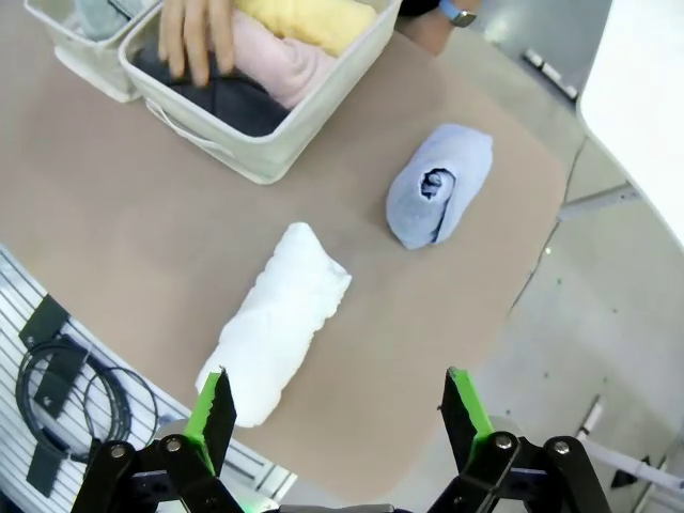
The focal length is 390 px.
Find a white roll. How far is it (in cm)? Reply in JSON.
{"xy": [264, 342], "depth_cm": 38.8}
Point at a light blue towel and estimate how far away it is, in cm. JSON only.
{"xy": [435, 187], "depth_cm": 31.2}
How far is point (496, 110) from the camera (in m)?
0.53
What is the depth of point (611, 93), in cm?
59.3
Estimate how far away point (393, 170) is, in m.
0.49
